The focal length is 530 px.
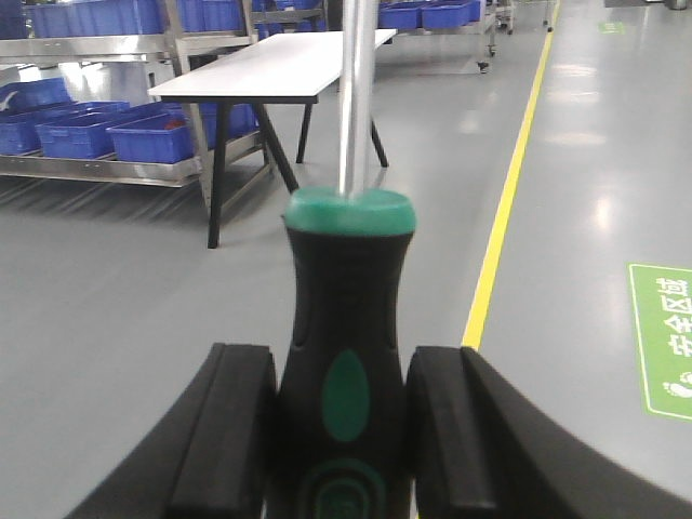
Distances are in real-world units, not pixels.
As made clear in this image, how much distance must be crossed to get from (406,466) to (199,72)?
7.614ft

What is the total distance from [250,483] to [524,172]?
9.422 feet

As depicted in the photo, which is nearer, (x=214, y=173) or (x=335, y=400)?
(x=335, y=400)

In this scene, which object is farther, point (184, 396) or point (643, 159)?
point (643, 159)

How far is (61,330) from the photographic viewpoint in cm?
194.5

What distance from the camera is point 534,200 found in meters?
2.48

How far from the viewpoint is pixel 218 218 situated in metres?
2.30

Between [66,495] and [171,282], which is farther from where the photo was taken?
[171,282]

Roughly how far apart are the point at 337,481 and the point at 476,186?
2665mm

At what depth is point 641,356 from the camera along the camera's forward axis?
1570 millimetres

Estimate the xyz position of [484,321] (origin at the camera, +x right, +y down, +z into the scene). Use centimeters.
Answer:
(45.8, 26.0, 176.7)

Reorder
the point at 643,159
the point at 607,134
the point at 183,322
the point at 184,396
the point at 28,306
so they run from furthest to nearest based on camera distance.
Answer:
1. the point at 607,134
2. the point at 643,159
3. the point at 28,306
4. the point at 183,322
5. the point at 184,396

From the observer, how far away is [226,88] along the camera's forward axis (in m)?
1.95

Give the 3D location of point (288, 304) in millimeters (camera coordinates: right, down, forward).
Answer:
(-209, 224, 1948)

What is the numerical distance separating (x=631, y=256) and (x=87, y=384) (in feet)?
6.36

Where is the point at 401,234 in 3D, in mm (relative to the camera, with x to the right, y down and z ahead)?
(10, -2, 96)

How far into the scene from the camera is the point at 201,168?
2421mm

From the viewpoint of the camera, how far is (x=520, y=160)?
289.8cm

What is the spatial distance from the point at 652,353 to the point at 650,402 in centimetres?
20.3

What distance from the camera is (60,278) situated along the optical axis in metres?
2.27

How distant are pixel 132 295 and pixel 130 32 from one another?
1020mm

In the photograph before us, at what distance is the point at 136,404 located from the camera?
158.9cm

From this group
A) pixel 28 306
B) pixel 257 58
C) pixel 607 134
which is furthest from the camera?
pixel 607 134
